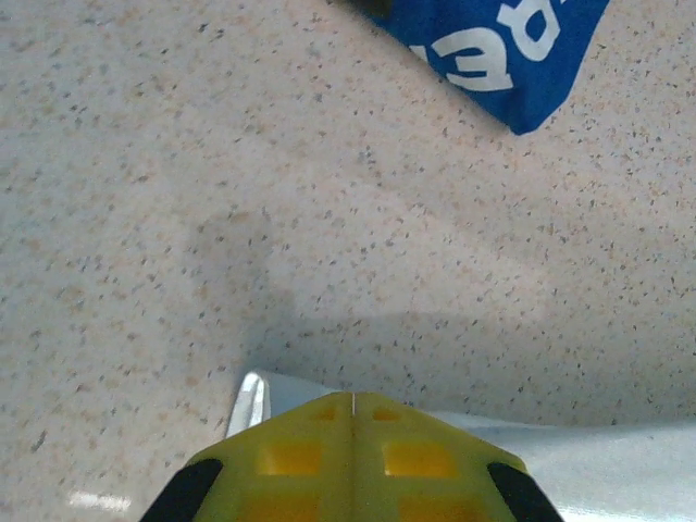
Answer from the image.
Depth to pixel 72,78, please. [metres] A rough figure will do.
0.16 m from the camera.
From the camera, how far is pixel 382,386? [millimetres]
191 mm or so.
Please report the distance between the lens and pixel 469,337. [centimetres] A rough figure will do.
Roughly 20 cm from the viewpoint.
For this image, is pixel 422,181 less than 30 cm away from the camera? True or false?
true
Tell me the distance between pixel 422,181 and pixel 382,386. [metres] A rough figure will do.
Around 0.09 m, point to point.
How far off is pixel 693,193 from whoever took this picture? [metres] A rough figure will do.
That's 0.23 m.
